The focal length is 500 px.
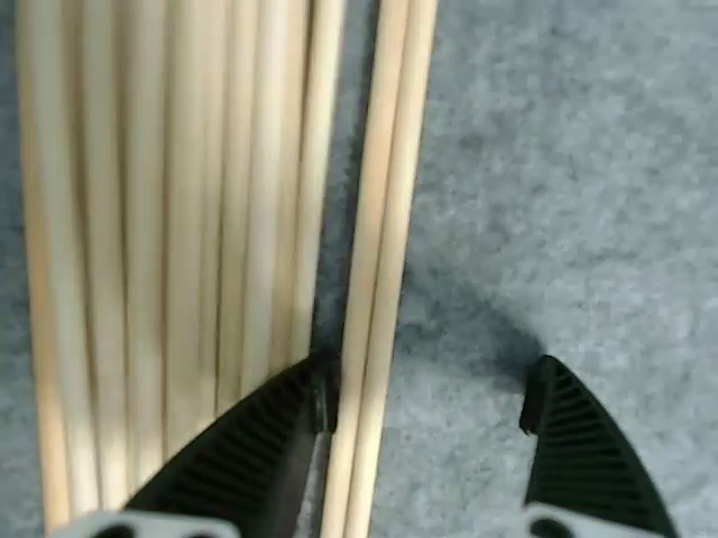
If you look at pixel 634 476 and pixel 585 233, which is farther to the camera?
pixel 585 233

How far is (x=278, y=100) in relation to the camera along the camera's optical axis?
4.14 inches

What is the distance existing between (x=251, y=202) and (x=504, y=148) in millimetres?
56

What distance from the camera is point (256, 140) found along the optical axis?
10.8 centimetres

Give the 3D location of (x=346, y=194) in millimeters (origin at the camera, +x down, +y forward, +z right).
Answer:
(-17, 115, -7)

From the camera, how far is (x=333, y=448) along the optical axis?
12.5 cm

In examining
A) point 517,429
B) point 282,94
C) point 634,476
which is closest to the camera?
point 634,476

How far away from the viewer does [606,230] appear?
0.116 metres

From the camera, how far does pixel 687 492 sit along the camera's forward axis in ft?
0.422

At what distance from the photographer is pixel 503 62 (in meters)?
0.105

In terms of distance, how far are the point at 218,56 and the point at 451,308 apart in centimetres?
7.5

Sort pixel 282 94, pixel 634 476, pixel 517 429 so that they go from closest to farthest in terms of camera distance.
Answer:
pixel 634 476 → pixel 282 94 → pixel 517 429

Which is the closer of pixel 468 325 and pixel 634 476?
pixel 634 476

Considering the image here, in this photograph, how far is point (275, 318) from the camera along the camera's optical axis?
0.381 feet

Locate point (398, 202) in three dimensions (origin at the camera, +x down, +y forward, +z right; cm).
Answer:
(-1.5, 11.0, 0.5)

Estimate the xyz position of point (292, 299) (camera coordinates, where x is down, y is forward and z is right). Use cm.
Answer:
(0.7, 11.7, -1.9)

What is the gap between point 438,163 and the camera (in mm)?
112

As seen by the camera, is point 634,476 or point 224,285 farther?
point 224,285

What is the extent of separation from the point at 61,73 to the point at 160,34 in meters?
0.022

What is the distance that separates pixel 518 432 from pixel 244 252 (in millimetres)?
81

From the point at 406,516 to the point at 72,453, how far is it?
84 mm

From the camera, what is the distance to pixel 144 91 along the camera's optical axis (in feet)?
0.344

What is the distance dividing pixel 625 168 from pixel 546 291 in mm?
32
